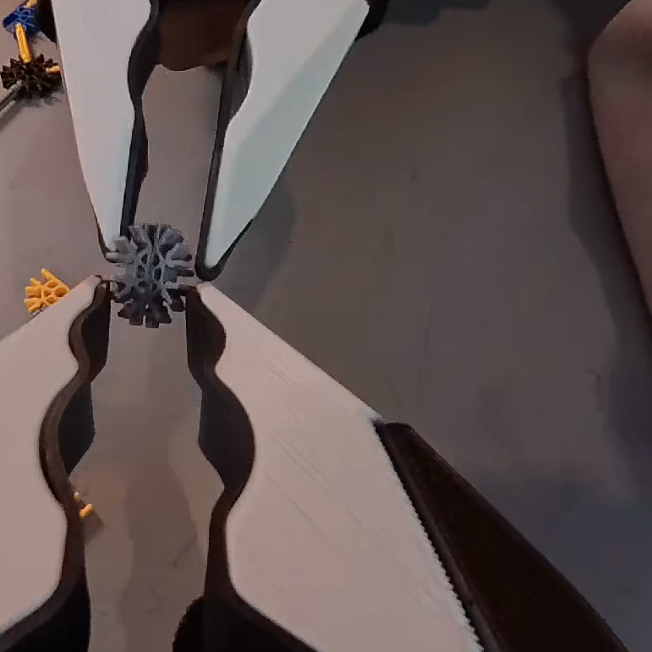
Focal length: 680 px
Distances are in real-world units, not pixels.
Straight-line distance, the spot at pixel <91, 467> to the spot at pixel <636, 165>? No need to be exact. Straight-line distance, the spot at pixel <91, 467> to the spot at pixel <636, 165>: 8 in.
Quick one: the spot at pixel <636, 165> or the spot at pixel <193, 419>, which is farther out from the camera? Checking the spot at pixel <193, 419> against the spot at pixel <636, 165>, the farther from the camera turns out to be the spot at pixel <636, 165>.
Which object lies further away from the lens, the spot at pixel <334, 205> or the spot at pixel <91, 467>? Between the spot at pixel <334, 205> and the spot at pixel <91, 467>, the greater distance from the camera belongs to the spot at pixel <334, 205>.
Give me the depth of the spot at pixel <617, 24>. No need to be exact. The estimated depth of the spot at pixel <617, 24> from the camera is 11 in.
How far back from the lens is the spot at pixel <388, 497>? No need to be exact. The range from the camera to the spot at pixel <388, 497> is 3 in.
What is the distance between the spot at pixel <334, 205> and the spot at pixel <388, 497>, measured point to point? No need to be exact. The spot at pixel <388, 497> lies at a distance from the spot at pixel <334, 205> of about 7 in.
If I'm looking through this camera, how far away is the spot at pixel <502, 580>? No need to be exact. The z-distance from the camera to the spot at pixel <502, 580> is 3 in.
